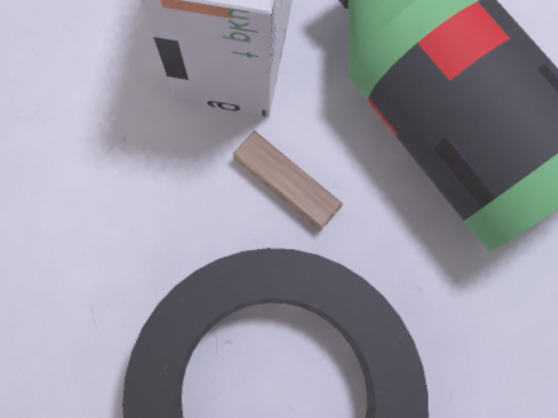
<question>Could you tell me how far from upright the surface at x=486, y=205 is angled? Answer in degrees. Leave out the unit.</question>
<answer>27</answer>
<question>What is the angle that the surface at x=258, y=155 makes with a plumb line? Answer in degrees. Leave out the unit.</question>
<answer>90</answer>
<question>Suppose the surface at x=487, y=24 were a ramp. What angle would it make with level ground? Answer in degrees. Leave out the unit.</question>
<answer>18</answer>
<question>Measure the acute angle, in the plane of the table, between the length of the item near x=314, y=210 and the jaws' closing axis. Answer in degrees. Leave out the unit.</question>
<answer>42</answer>
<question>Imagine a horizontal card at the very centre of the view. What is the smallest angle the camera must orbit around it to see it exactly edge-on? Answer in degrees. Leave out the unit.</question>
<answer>78</answer>
